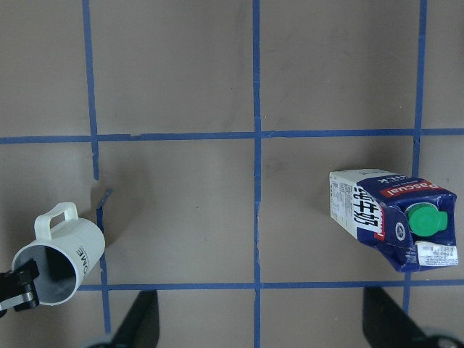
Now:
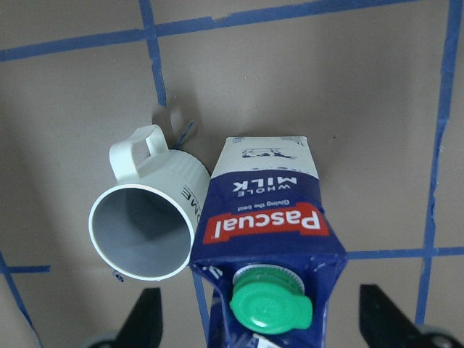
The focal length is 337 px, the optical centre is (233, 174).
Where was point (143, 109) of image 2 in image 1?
[83, 180]
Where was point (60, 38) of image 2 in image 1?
[39, 135]
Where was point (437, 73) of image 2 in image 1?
[252, 176]
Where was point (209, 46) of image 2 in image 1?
[127, 149]
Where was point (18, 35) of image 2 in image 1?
[12, 130]
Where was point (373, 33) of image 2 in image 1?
[217, 152]
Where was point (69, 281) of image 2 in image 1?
hidden
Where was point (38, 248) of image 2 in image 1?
out of view
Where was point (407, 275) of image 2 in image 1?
[246, 302]
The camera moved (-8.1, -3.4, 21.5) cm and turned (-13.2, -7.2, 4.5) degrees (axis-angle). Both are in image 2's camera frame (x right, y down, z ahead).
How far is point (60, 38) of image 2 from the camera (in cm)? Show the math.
Same point in image 1: (39, 135)
Lens distortion: small
Without the rotation = (39, 135) rotated by (13.2, 7.2, -4.5) degrees = (79, 72)
Disparity in y = 72 - 38 = 34 px
Pixels from centre = 72 - 174 = -102 px
Depth = (focal length * move down - pixels from centre * move ahead) / disparity = (337 * (-3.4) - (-102) * 21.5) / 34 = (-1145.8 - (-2193)) / 34 = 1047.2 / 34 = 30.8 cm
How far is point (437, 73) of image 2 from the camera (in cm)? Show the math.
Same point in image 1: (252, 176)
Lens distortion: small
Without the rotation = (252, 176) rotated by (13.2, 7.2, -4.5) degrees = (293, 93)
Disparity in x = 293 - 437 = -144 px
Pixels from centre = 293 - 233 = 60 px
Depth = (focal length * move right - pixels from centre * move ahead) / disparity = (337 * (-8.1) - 60 * 21.5) / (-144) = (-2729.7 - 1290) / (-144) = -4019.7 / (-144) = 27.9 cm
